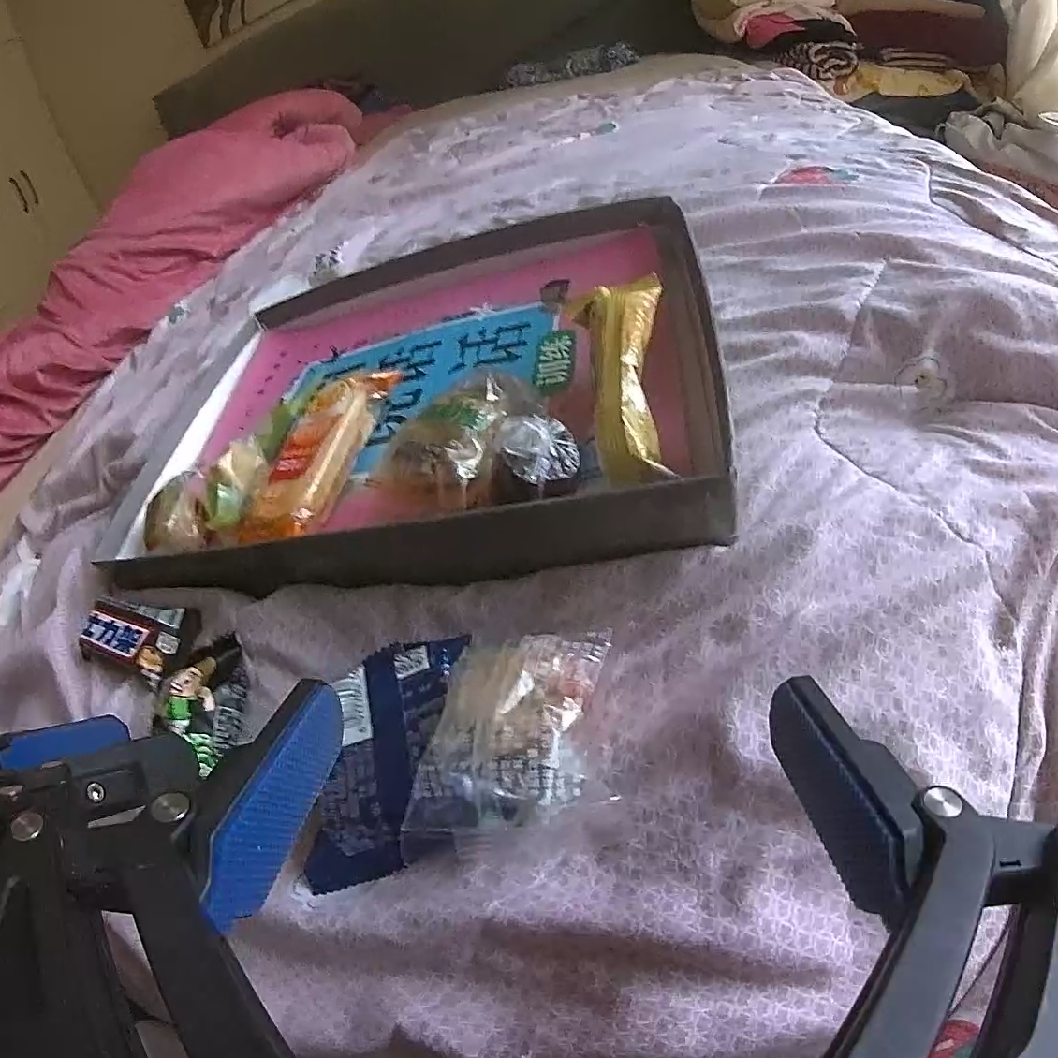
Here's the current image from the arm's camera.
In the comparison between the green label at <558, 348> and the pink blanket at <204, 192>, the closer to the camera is the green label.
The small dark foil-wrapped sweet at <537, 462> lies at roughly 17 cm from the camera.
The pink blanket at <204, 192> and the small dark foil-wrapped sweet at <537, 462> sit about 82 cm from each other.
